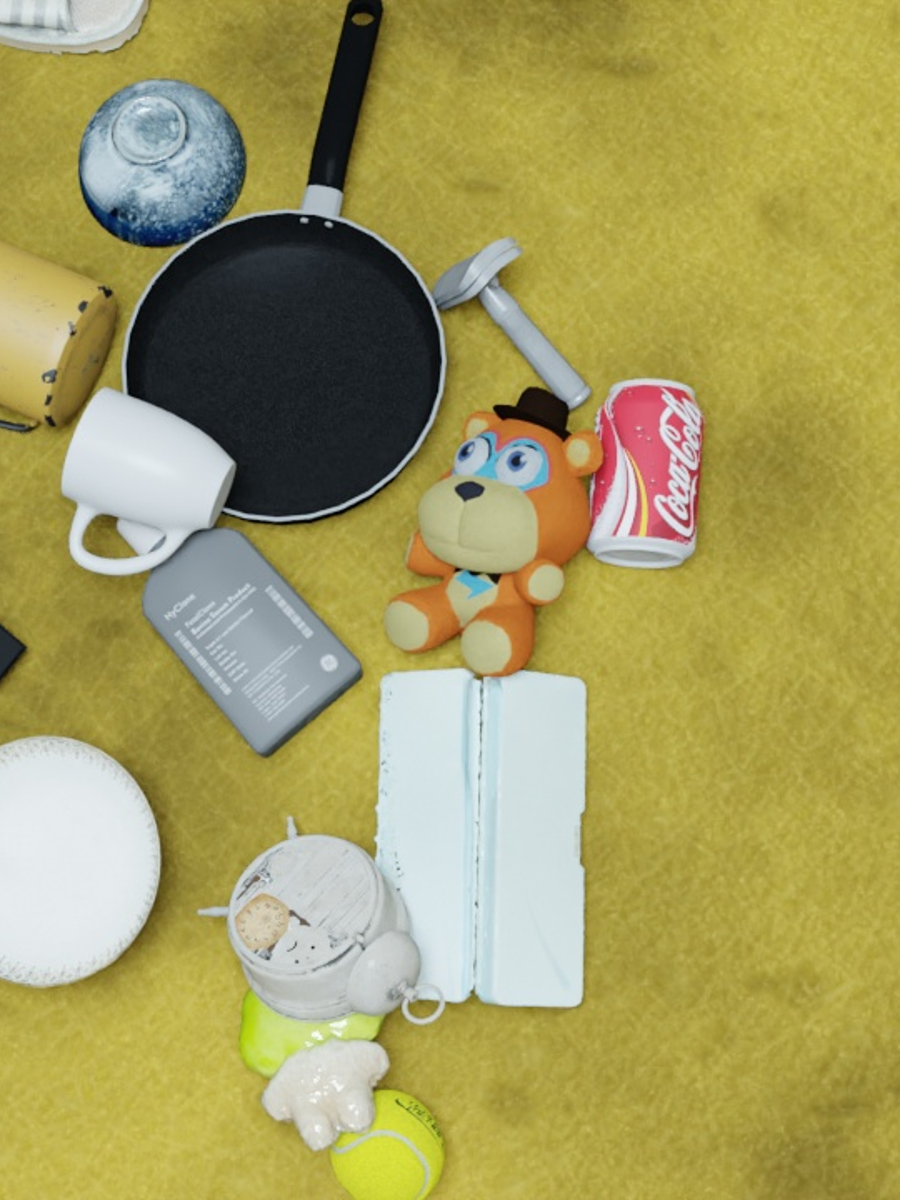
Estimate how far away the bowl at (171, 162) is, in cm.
100.6
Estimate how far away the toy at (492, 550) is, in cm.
92.1
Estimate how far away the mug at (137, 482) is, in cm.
92.5
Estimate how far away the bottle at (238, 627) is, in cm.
95.6
